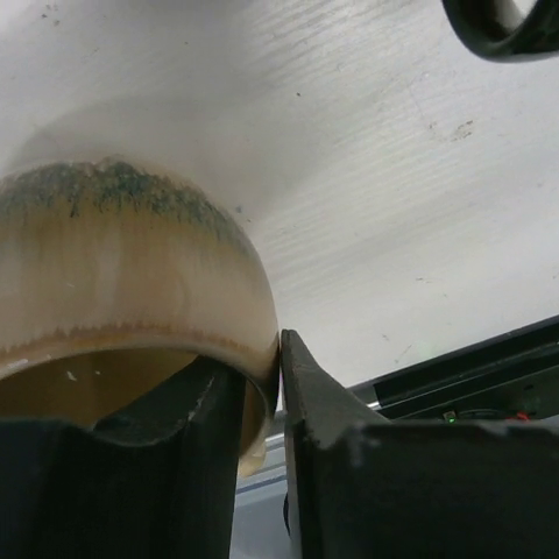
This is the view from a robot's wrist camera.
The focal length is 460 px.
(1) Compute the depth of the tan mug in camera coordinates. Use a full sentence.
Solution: The tan mug lies at roughly 9.0 centimeters from the camera.
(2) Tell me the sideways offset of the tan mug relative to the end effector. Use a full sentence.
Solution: Seen from the wrist camera, the tan mug is offset from the fingertips by 3.4 centimeters to the left.
